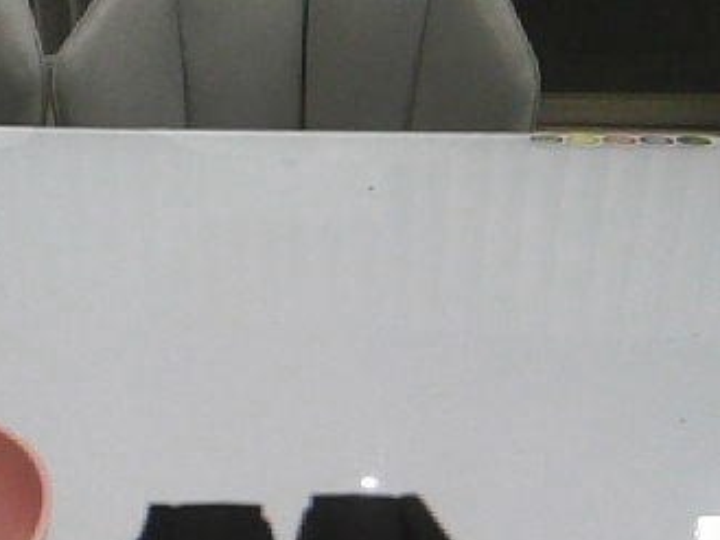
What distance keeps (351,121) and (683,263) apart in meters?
0.498

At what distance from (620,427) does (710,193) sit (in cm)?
29.6

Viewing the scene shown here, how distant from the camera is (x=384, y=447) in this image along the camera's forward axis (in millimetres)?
447

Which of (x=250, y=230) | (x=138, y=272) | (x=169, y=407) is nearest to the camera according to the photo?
(x=169, y=407)

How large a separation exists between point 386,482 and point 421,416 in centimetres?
5.1

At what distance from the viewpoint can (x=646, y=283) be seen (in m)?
0.595

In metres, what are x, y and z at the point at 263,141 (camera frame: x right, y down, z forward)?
(-0.074, -0.100, 0.822)

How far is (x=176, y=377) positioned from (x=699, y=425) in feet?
0.760

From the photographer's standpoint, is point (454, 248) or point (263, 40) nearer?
point (454, 248)

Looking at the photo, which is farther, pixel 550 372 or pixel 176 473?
pixel 550 372

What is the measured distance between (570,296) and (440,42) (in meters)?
0.478

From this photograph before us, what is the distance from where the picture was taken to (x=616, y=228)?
0.665m

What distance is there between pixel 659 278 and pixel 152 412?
0.962 feet

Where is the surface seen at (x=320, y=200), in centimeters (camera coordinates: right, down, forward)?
(-2.6, -4.6, 70.7)

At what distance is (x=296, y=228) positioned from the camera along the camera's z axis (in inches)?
26.12

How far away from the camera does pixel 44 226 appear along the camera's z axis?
0.667 meters

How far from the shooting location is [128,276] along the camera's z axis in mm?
595

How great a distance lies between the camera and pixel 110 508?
1.321 ft

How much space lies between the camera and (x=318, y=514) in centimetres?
10.7

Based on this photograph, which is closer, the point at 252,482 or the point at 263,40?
the point at 252,482

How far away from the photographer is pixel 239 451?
0.441 m

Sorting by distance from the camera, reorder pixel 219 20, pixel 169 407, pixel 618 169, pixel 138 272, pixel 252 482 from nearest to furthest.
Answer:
pixel 252 482 < pixel 169 407 < pixel 138 272 < pixel 618 169 < pixel 219 20

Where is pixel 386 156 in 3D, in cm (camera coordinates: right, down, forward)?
(1.9, -8.3, 78.8)
